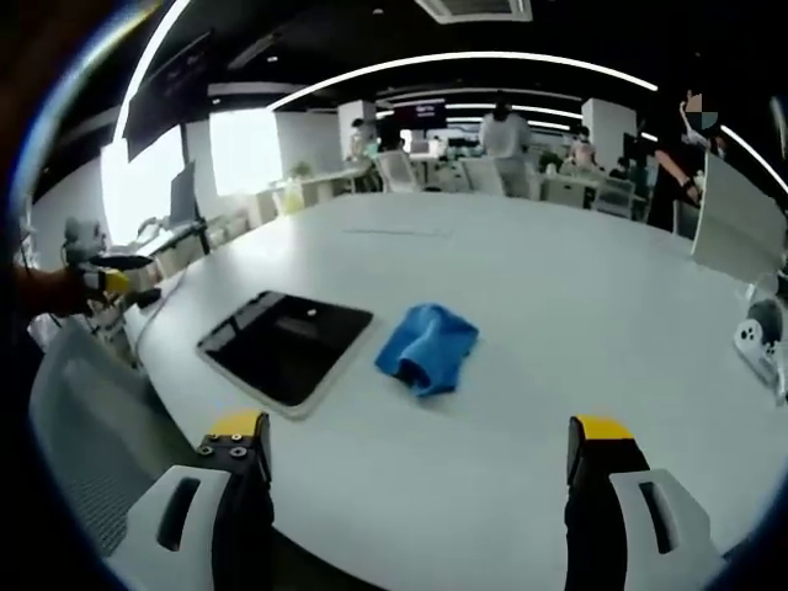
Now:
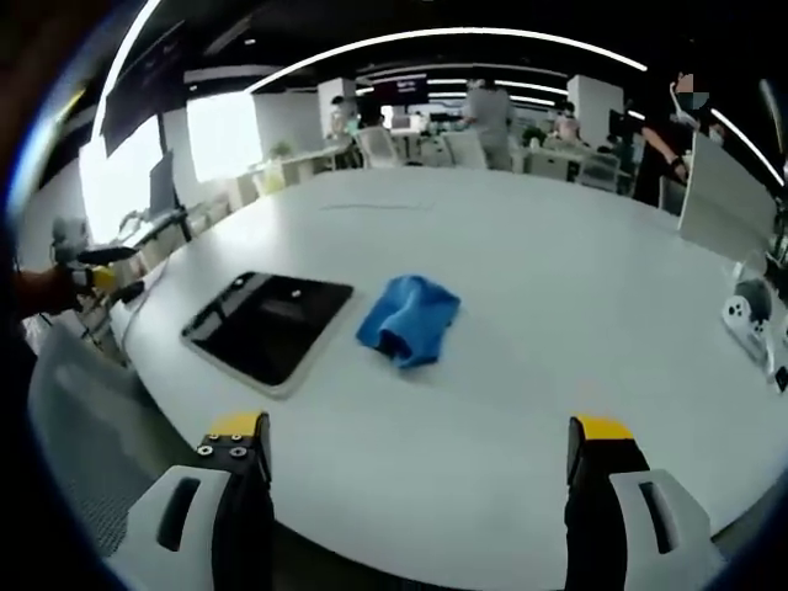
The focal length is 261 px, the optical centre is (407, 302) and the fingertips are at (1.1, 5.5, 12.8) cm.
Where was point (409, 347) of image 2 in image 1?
[428, 376]
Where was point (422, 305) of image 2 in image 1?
[442, 334]
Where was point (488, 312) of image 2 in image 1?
[505, 342]
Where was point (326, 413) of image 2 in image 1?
[342, 435]
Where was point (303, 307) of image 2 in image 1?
[318, 326]
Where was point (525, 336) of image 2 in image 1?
[540, 366]
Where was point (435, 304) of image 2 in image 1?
[454, 334]
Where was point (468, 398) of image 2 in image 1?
[483, 427]
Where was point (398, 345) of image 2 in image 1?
[417, 373]
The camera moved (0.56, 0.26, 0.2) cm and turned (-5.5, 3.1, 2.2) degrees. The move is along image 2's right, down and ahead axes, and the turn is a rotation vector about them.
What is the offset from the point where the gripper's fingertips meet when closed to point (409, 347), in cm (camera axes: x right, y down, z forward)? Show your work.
In image 1: (428, 376)
Lens distortion: small
Without the rotation = (428, 376) rotated by (5.5, -3.1, -2.2) degrees = (416, 349)
Disparity in x = 416 − 409 = 7 px, too small to triangulate
Depth ≈ 20.1 cm
Right of the camera = (x − centre x) × depth / focal length = (409 − 407) × 20.1 / 261 = 0.2 cm
Down from the camera = (y − centre y) × depth / focal length = (347 − 302) × 20.1 / 261 = 3.5 cm
From the fingertips = (right, down, depth) − fingertips = (0.2, 3.5, 20.1) − (1.1, 5.5, 12.8) = (-0.9, -2.0, 7.3) cm
Would the fingertips close on that exact spot? no
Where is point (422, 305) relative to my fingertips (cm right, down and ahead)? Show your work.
In image 1: (442, 334)
Lens distortion: small
Without the rotation = (442, 334) rotated by (5.5, -3.1, -2.2) degrees = (428, 308)
Disparity in x = 428 − 422 = 6 px, too small to triangulate
Depth ≈ 26.3 cm
Right of the camera = (x − centre x) × depth / focal length = (422 − 407) × 26.3 / 261 = 1.5 cm
Down from the camera = (y − centre y) × depth / focal length = (305 − 302) × 26.3 / 261 = 0.3 cm
From the fingertips = (right, down, depth) − fingertips = (1.5, 0.3, 26.3) − (1.1, 5.5, 12.8) = (0.4, -5.2, 13.5) cm
Would the fingertips close on that exact spot? no
